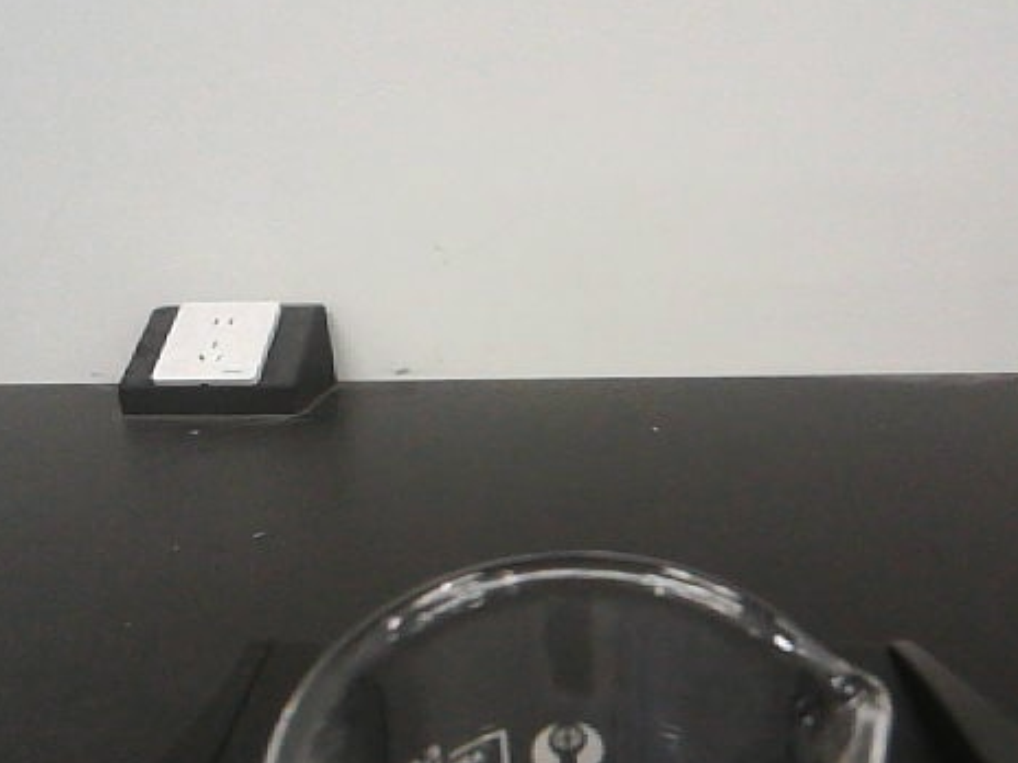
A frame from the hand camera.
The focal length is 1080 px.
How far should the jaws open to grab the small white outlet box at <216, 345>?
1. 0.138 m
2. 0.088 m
2
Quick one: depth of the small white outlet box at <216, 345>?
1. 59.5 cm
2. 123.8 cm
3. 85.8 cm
3
